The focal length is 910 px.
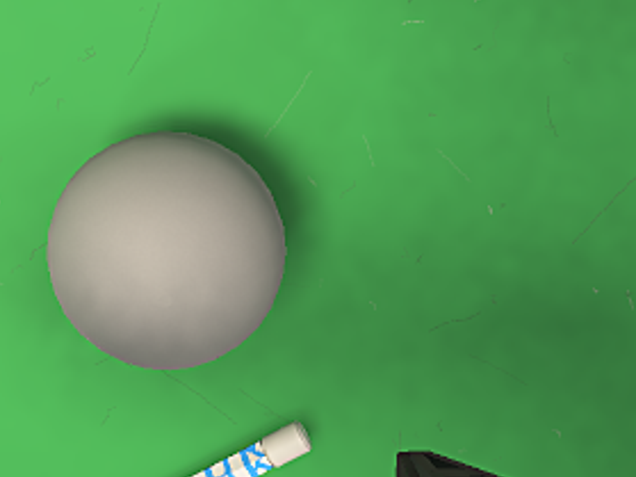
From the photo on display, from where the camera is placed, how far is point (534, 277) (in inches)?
10.48

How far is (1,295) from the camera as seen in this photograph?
0.244 m

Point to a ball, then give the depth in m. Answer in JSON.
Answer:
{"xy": [165, 249], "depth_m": 0.189}

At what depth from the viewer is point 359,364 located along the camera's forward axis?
0.880 ft

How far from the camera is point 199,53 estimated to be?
229 mm

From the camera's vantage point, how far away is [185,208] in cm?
19.1

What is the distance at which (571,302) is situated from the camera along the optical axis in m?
0.271
